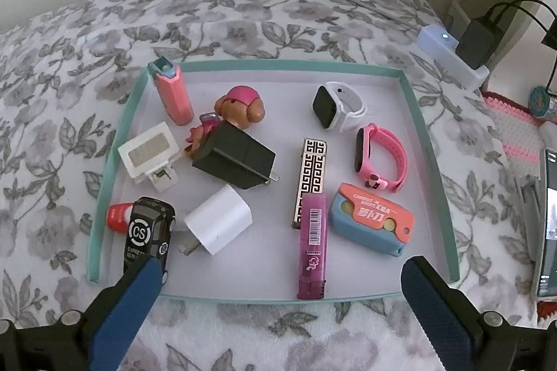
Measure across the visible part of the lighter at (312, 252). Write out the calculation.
Actual size: about 7.9 cm
Edges: (310, 299), (316, 193)
Size in pixels = sqrt((316 - 310)^2 + (299 - 193)^2) = 106 px
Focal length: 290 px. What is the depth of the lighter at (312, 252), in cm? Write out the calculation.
Distance = focal length * actual size / size in pixels = 290 * 7.9 / 106 = 21.6 cm
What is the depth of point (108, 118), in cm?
28.7
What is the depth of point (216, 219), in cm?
19.1
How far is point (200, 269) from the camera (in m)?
0.214
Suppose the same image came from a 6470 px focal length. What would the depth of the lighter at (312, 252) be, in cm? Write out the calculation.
Distance = focal length * actual size / size in pixels = 6470 * 7.9 / 106 = 482.2 cm
